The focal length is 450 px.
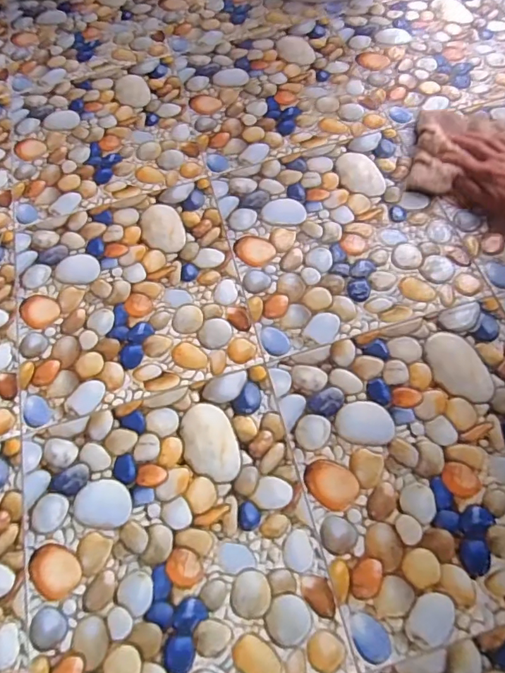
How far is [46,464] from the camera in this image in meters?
0.533

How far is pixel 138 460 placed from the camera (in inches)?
20.76

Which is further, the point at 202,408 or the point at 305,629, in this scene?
the point at 202,408

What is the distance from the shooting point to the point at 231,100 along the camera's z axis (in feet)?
2.276

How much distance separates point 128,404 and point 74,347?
105 mm

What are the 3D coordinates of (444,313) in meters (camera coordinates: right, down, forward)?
(0.236, -0.034, 0.559)

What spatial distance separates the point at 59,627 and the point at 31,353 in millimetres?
289

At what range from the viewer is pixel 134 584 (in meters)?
0.492

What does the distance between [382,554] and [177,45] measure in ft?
2.720

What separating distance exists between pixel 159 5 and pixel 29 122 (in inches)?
14.26

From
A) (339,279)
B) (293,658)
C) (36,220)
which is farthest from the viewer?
(36,220)

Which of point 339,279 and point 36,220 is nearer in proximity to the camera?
point 339,279

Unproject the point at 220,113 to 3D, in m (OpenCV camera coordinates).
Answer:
(-0.053, -0.369, 0.684)

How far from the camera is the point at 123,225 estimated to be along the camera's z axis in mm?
627

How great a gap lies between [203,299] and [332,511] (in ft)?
0.924

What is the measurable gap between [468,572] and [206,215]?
505 millimetres

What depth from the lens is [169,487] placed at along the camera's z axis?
20.33 inches

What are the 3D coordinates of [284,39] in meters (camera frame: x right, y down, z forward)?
(0.059, -0.542, 0.737)

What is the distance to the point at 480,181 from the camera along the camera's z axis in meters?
0.568

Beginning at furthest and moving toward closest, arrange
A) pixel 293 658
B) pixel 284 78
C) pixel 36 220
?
pixel 284 78
pixel 36 220
pixel 293 658

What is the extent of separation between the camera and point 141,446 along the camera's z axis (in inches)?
20.91

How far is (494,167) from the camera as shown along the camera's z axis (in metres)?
0.564

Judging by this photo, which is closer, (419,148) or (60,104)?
(419,148)
